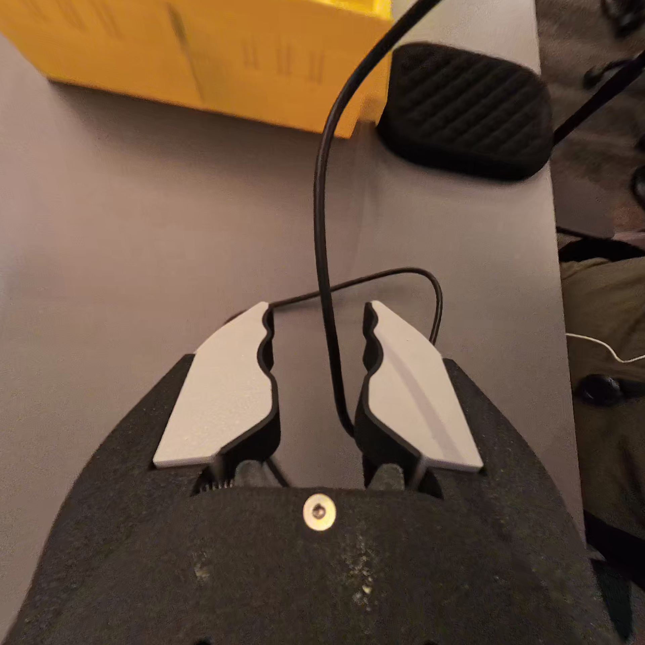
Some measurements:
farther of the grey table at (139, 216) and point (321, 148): grey table at (139, 216)
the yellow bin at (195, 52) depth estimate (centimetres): 19.1
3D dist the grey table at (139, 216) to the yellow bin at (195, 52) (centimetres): 12.4
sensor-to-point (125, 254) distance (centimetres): 21.6
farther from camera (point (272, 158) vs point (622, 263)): point (622, 263)
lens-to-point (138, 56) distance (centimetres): 19.9
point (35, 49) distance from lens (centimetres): 20.2
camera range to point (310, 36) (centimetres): 17.2
